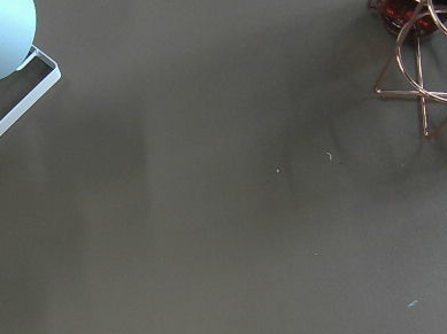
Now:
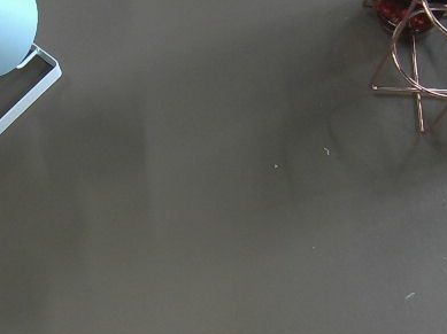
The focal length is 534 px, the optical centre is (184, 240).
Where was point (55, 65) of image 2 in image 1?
[55, 67]
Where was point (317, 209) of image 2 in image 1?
[320, 215]
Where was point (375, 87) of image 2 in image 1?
[379, 91]
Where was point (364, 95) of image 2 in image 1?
[368, 99]
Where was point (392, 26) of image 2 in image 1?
[397, 28]
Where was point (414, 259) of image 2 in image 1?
[417, 267]
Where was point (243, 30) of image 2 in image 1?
[245, 31]
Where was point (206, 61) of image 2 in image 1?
[207, 63]
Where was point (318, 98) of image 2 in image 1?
[321, 101]
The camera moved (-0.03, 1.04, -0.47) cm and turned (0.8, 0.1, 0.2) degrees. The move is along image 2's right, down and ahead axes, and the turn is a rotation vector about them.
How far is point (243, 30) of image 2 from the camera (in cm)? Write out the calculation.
Match in image 1: (245, 31)
Lens distortion: small
Without the rotation = (245, 31) rotated by (-0.8, -0.1, -0.2) degrees = (243, 39)
Shift in y = 39 - 30 = 9 px, too small to triangulate
Depth by eye ≈ 49.5 cm
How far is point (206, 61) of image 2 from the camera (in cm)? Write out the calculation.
Match in image 1: (207, 63)
Lens distortion: small
Without the rotation = (207, 63) rotated by (-0.8, -0.1, -0.2) degrees = (205, 71)
Shift in y = 71 - 61 = 10 px
Pixels from centre = 71 - 240 = -169 px
Depth = (focal length * move down - pixels from centre * move ahead) / shift = (534 * 1.04 - (-169) * (-0.47)) / 10 = (555.36 - 79.43) / 10 = 475.93 / 10 = 47.6 cm
